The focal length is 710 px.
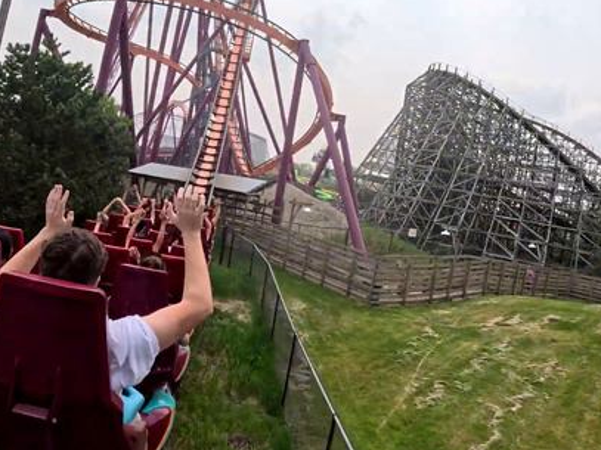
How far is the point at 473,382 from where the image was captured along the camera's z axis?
35.0 ft

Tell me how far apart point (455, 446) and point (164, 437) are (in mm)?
6369

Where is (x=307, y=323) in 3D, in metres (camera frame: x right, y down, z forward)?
(0.13, 1.83, 13.15)

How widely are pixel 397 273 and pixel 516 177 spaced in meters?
19.8

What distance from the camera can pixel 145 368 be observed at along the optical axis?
2.10 metres

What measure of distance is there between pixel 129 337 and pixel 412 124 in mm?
39957

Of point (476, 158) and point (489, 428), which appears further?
point (476, 158)

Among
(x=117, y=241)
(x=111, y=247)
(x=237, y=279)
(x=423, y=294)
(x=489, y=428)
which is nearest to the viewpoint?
(x=111, y=247)

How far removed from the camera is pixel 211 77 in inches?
1366

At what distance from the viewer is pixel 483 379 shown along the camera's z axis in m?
10.8

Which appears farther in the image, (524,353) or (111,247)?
(524,353)

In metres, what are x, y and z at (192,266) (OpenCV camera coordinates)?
(-0.34, 0.13, 2.21)

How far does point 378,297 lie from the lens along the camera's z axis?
50.7 ft

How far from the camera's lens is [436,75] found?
132ft

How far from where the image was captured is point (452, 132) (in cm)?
3591

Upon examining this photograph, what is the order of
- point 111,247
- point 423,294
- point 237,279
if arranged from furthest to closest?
point 423,294
point 237,279
point 111,247

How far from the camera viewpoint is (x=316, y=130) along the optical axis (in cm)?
3372

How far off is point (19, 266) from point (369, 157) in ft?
143

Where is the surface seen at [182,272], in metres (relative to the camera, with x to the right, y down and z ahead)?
(-0.83, 0.33, 4.93)

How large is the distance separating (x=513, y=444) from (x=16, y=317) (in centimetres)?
814

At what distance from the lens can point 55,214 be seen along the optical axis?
268cm

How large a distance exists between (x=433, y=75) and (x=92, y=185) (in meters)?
30.8
